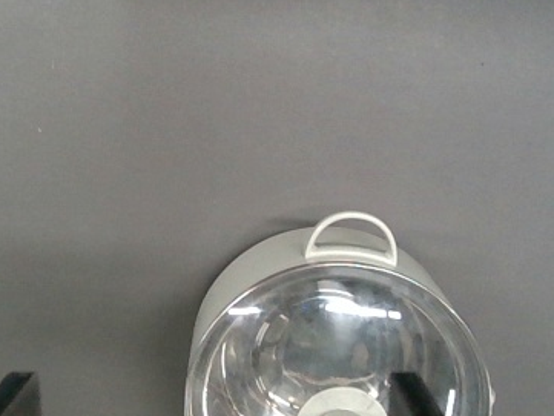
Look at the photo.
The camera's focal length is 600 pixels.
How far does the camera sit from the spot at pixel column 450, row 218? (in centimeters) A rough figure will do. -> 59
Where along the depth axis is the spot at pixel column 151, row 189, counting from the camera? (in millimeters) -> 570
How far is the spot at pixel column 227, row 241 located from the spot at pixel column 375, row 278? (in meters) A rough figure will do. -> 0.17
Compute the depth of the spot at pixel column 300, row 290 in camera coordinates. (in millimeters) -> 555
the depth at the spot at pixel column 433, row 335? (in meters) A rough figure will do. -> 0.51
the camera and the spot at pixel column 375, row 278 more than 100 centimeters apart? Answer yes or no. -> No
